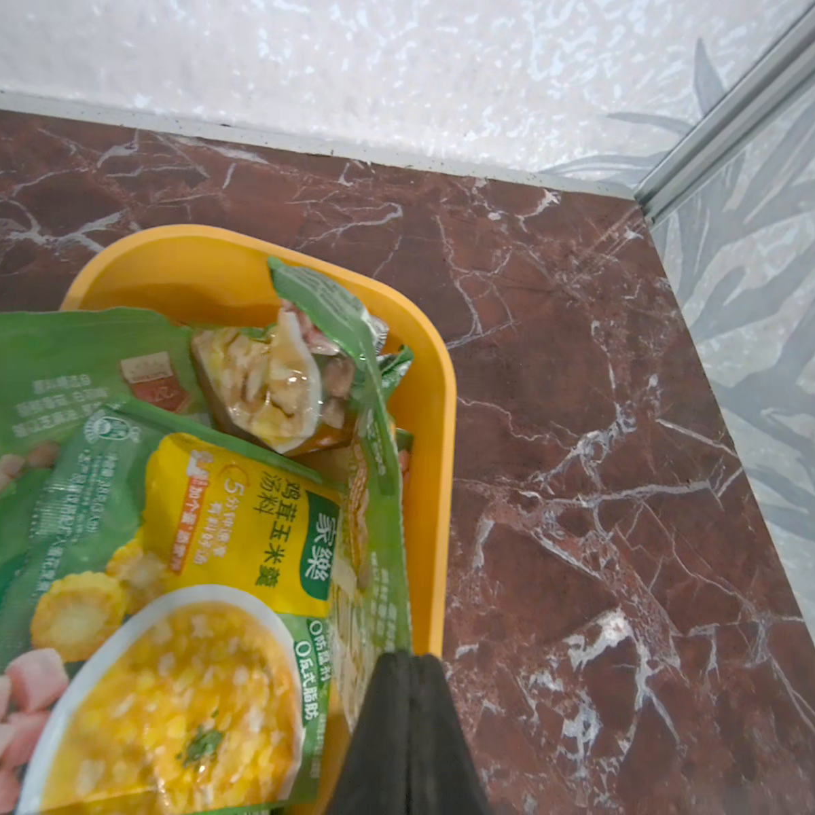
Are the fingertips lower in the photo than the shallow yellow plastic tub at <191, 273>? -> yes
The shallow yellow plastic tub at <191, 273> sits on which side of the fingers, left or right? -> left
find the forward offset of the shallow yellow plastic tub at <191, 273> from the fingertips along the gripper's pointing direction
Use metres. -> 0.153
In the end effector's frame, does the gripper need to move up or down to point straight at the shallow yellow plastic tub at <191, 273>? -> up
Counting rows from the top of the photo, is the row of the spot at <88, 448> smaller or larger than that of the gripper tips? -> smaller
